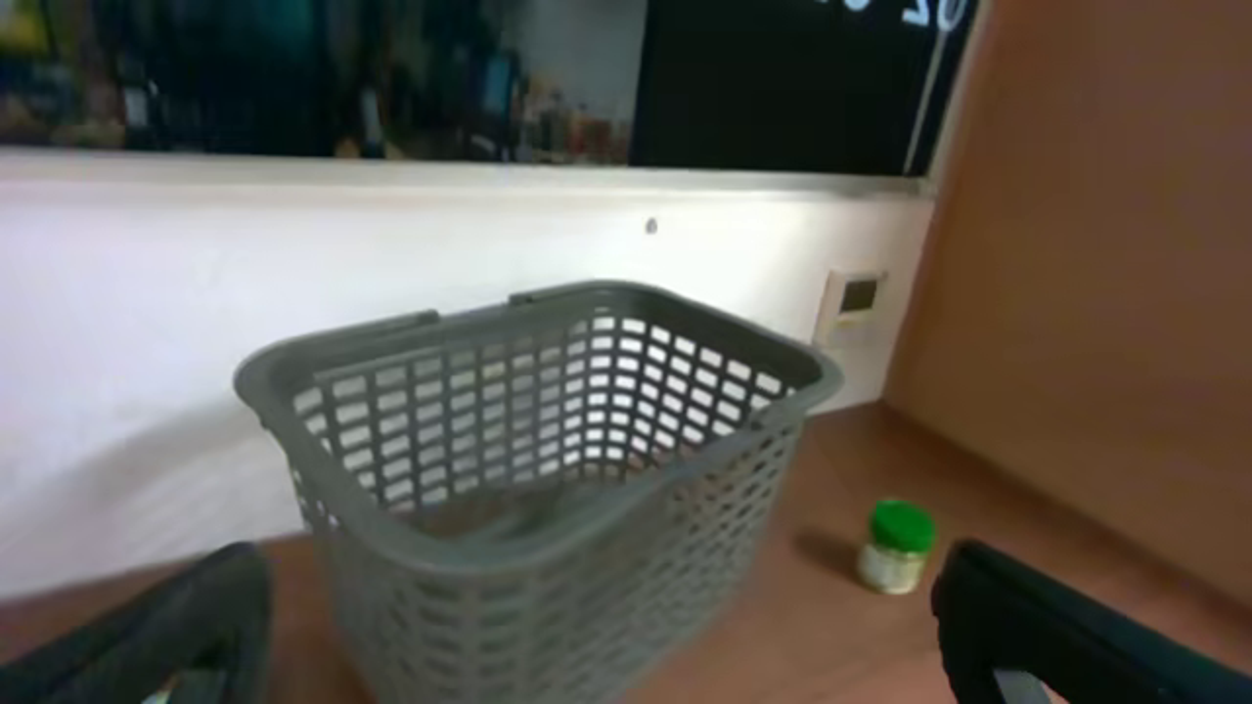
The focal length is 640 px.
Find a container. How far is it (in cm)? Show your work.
Pixel: (893, 554)
Edge pixels: (881, 592), (911, 505)
Span in pixels = √((911 − 881)² + (592 − 505)²) = 92 px
Physical span ≈ 10.3 cm
Distance = focal length × physical span ÷ span in pixels = 640 × 10.3 ÷ 92 = 71.7 cm
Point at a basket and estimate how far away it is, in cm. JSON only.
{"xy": [536, 442], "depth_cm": 69.2}
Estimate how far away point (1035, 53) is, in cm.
87.9
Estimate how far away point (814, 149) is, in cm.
87.7
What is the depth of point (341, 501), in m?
0.318
